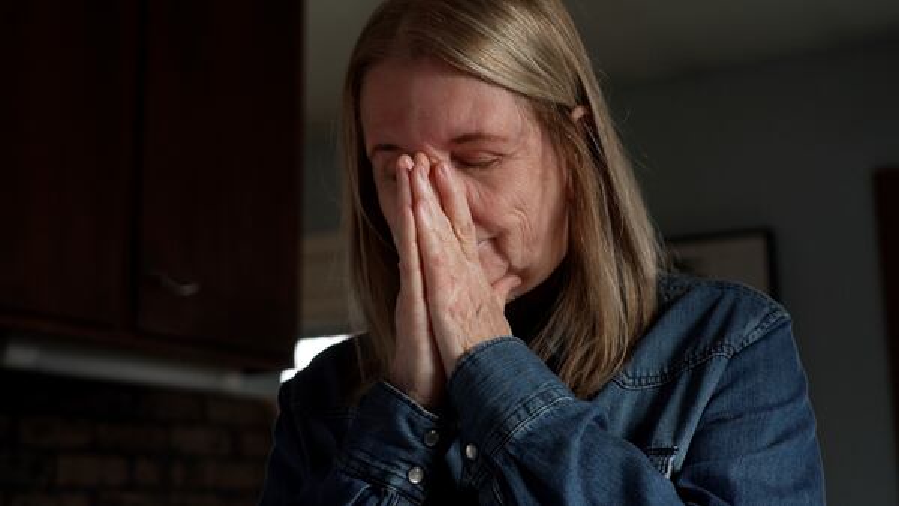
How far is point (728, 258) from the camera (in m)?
3.275
